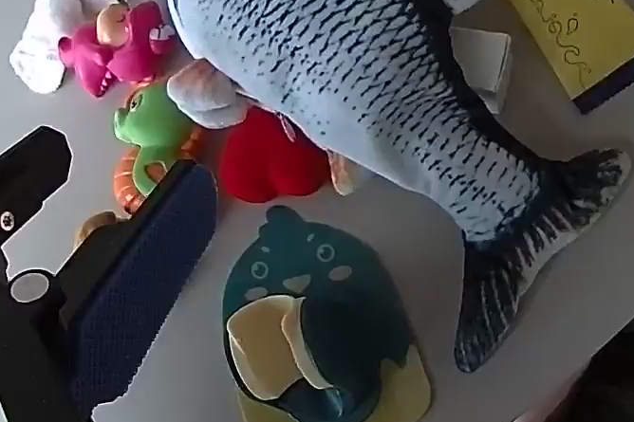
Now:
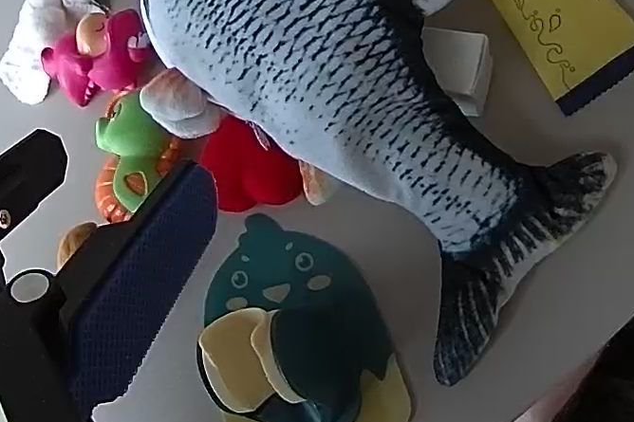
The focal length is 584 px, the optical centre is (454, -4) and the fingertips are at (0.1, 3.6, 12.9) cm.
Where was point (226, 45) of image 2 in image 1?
[260, 36]
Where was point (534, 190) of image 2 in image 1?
[555, 183]
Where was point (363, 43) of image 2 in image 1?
[397, 37]
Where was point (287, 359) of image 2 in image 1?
[314, 345]
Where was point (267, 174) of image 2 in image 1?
[291, 165]
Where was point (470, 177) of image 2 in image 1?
[495, 169]
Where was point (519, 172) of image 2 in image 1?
[541, 165]
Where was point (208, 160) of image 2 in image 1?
[230, 153]
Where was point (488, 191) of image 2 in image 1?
[512, 182]
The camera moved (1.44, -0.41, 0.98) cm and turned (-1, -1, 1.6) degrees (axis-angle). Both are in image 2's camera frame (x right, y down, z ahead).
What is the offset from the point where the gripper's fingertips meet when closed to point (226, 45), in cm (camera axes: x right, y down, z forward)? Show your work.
Match in image 1: (260, 36)
Lens distortion: too large to triangulate
Estimated depth: about 19.9 cm
Right of the camera: about -8.2 cm
Down from the camera: about 1.8 cm
Offset = (right, down, depth) - fingertips = (-8.2, 1.8, 19.9) - (0.1, 3.6, 12.9) = (-8.3, -1.8, 7.0) cm
Between the fingers? no
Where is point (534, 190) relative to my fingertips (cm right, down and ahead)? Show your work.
Match in image 1: (555, 183)
Lens distortion: small
Without the rotation = (555, 183) rotated by (1, 1, -1.6) degrees = (570, 169)
Shift in x = 570 - 534 = 36 px
Pixels from centre = 570 - 454 = 116 px
Depth = (focal length * move right - pixels from centre * move ahead) / shift = (584 * 1.44 - 116 * 0.98) / 36 = (840.96 - 113.68) / 36 = 727.28 / 36 = 20.2 cm
Right of the camera: about 2.9 cm
Down from the camera: about 7.0 cm
Offset = (right, down, depth) - fingertips = (2.9, 7.0, 20.2) - (0.1, 3.6, 12.9) = (2.8, 3.4, 7.3) cm
Between the fingers? no
